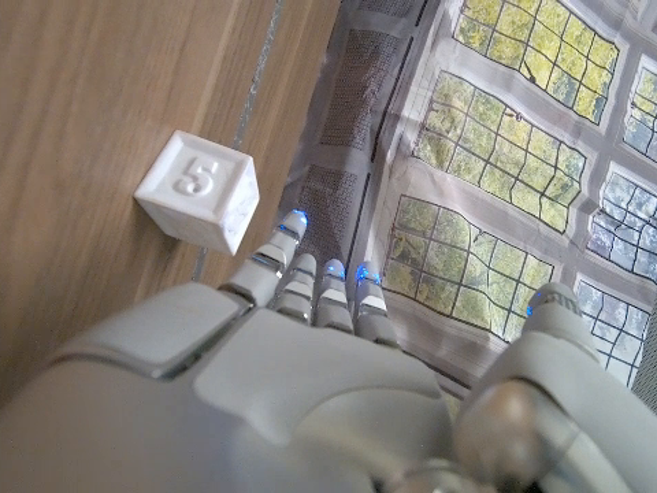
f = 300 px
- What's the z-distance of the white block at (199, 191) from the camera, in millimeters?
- The camera is 211mm from the white block at (199, 191).
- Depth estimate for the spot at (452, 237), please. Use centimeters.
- Depth: 49.9cm.
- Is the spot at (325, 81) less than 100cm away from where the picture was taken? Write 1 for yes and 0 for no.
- 1
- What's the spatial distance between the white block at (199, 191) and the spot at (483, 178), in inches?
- Close to 19.5in.
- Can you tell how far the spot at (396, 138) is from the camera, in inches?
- The spot at (396, 138) sits about 20.9in away.
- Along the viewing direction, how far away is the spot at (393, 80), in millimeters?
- Estimated at 543mm.
